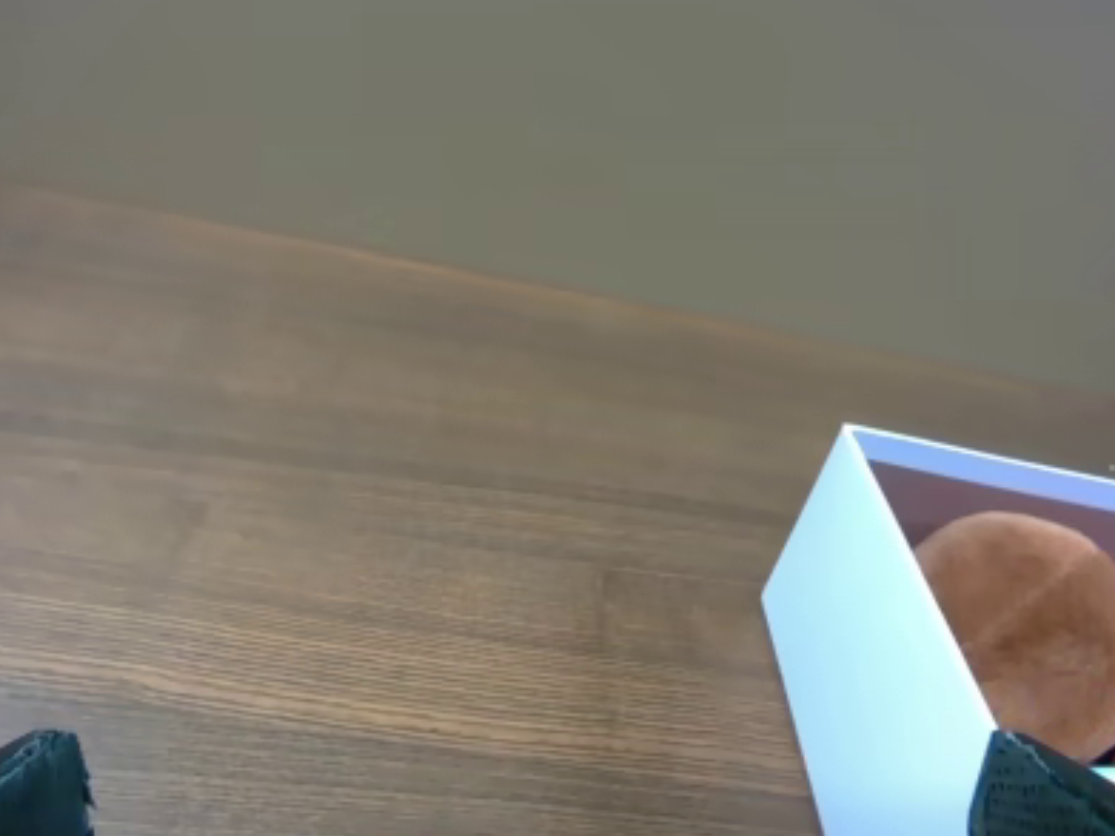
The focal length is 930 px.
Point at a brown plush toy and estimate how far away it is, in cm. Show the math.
Pixel: (1030, 589)
Endpoints: (992, 512), (1109, 747)
Apparent size = sqrt((1109 - 992)^2 + (747 - 512)^2) = 263 px
Physical size ≈ 8.4 cm
Depth = focal length * physical size / apparent size = 930 * 8.4 / 263 = 29.7 cm
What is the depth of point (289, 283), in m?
0.548
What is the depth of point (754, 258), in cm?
62.3
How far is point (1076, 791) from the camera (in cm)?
7.8
